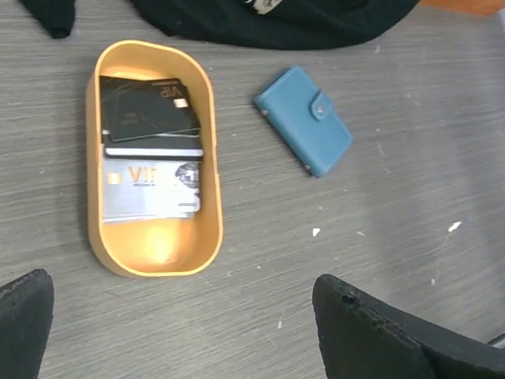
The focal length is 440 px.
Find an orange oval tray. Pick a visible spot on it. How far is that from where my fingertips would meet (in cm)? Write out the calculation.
Where the fingertips would meet: pixel (181, 278), depth ≈ 14.9 cm
Orange oval tray: pixel (94, 163), depth ≈ 32.4 cm
Forward = object depth − fingertip depth = 32.4 − 14.9 = 17.5 cm
Right of the fingertips ≈ -6.7 cm
Down from the fingertips ≈ -6.4 cm
Straight-line distance = √(forward² + right² + down²) = √(17.5² + (-6.7)² + (-6.4)²) = 19.8 cm
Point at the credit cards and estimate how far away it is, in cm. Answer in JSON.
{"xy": [152, 148], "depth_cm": 35.6}
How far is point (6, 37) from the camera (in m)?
0.35
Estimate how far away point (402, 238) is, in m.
0.51
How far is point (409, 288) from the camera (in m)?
0.50
